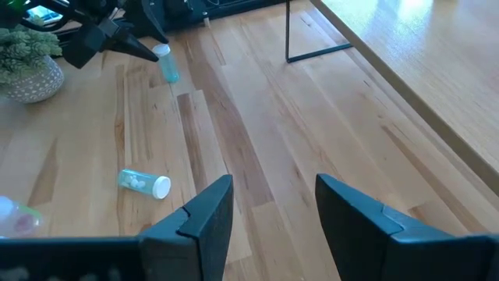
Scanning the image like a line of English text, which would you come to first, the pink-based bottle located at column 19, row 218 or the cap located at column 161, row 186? the pink-based bottle
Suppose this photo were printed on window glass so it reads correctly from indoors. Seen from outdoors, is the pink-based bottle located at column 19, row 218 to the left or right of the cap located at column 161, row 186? right
